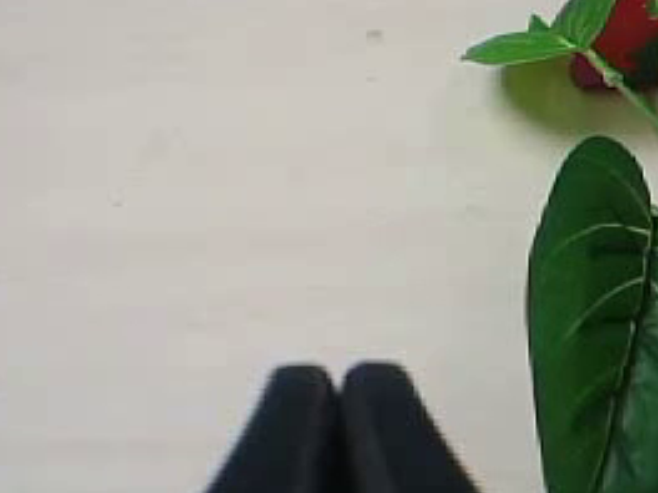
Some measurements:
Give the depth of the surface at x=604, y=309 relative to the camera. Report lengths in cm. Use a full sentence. From the lens, the surface at x=604, y=309 is about 31.9 cm away.
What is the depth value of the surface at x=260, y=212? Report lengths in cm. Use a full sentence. The surface at x=260, y=212 is at a depth of 41.5 cm.
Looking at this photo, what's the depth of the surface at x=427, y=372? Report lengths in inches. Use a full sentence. The camera is separated from the surface at x=427, y=372 by 14.1 in.
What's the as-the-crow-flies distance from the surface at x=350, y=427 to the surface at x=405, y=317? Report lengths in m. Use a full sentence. From the surface at x=350, y=427 to the surface at x=405, y=317 it is 0.272 m.
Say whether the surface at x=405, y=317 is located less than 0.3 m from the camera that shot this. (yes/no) no
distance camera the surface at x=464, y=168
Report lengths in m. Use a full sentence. From the lens, the surface at x=464, y=168 is about 0.429 m away.
